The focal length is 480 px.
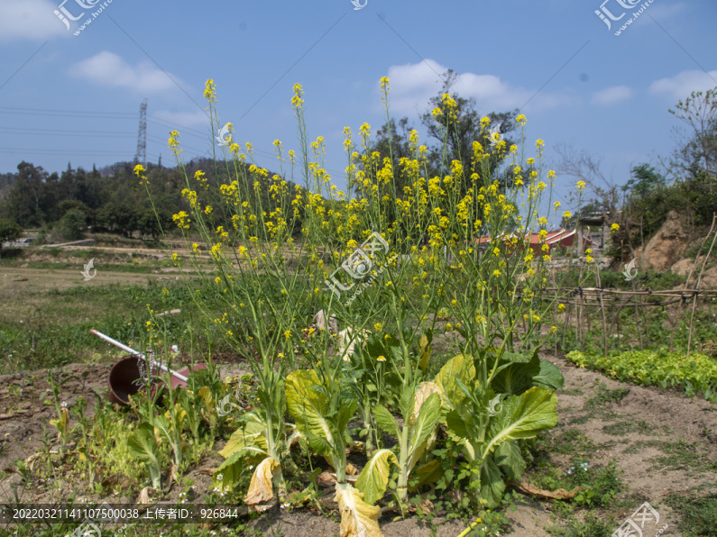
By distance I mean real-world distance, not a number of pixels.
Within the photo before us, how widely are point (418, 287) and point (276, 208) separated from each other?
4.72 ft

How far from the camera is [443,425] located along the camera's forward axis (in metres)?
3.49

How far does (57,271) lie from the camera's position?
80.6ft

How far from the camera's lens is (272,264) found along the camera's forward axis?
11.4 ft

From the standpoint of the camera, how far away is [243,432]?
3.17m

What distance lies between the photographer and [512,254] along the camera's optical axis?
12.7 ft

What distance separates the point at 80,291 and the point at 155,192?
34.4 feet

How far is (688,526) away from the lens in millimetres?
2472

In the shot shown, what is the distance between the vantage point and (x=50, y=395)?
14.7 feet

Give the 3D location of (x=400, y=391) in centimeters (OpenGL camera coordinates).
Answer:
(29, -84, -330)

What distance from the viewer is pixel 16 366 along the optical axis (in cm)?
559

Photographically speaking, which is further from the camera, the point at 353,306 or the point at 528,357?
the point at 353,306

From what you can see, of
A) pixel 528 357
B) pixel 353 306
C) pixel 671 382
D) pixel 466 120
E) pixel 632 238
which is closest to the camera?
pixel 528 357

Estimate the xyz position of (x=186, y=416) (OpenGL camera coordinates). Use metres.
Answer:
(-1.24, -1.07, -3.48)

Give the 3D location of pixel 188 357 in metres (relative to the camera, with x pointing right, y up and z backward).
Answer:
(-2.14, -1.12, -6.09)

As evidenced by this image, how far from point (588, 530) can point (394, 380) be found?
1.40 m

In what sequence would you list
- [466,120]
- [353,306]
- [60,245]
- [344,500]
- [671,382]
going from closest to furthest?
[344,500], [353,306], [671,382], [466,120], [60,245]

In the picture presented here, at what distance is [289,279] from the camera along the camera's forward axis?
11.8 feet

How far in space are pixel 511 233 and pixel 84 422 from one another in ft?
11.2

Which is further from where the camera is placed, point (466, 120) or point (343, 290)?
point (466, 120)

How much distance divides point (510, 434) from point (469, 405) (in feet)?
0.92

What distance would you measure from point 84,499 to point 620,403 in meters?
4.45

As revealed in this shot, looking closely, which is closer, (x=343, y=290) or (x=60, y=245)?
(x=343, y=290)
